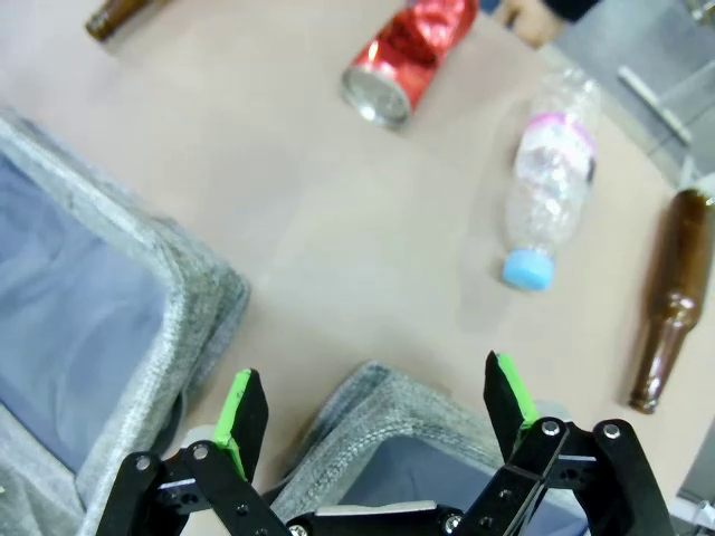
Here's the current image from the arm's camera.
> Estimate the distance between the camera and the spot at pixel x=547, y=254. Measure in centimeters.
23.9 centimeters
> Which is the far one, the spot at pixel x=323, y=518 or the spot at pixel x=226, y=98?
the spot at pixel x=226, y=98
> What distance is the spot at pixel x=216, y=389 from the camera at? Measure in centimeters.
23.8 centimeters
